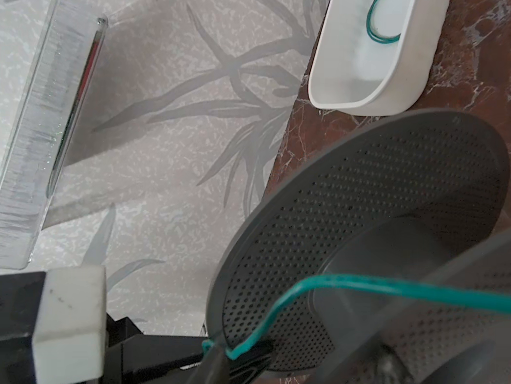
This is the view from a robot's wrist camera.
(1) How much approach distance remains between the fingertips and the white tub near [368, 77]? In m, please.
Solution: 0.398
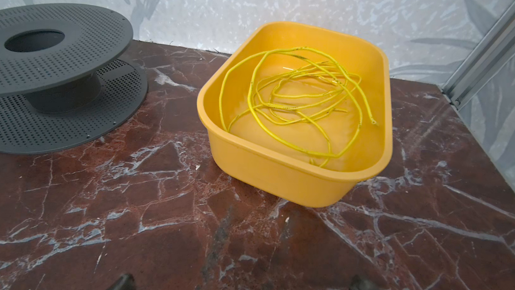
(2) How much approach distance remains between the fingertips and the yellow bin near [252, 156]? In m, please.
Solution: 0.089
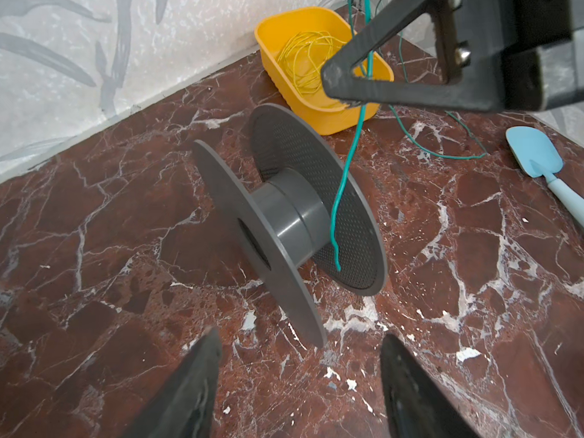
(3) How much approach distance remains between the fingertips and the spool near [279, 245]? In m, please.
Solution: 0.078
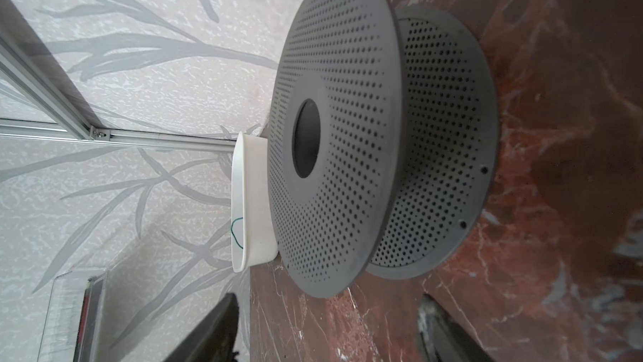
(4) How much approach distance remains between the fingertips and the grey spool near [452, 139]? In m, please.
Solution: 0.067
